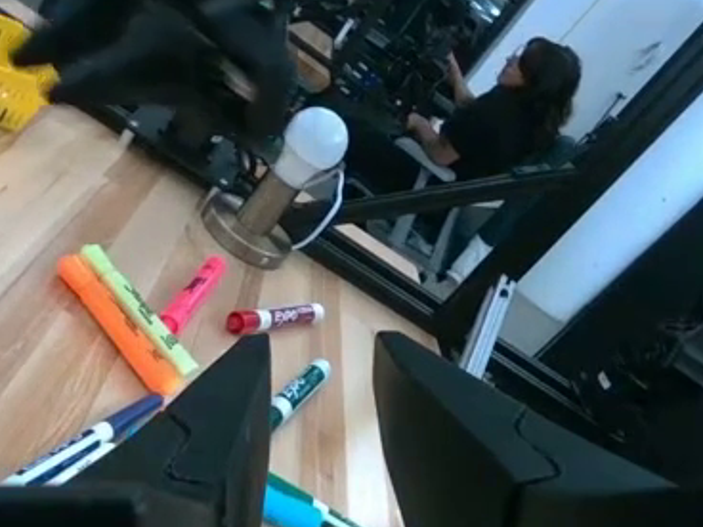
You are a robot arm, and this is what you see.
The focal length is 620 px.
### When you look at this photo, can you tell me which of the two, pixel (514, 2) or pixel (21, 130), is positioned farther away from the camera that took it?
pixel (514, 2)

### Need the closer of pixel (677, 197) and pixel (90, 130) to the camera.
pixel (90, 130)

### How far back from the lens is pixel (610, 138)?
about 0.65 m

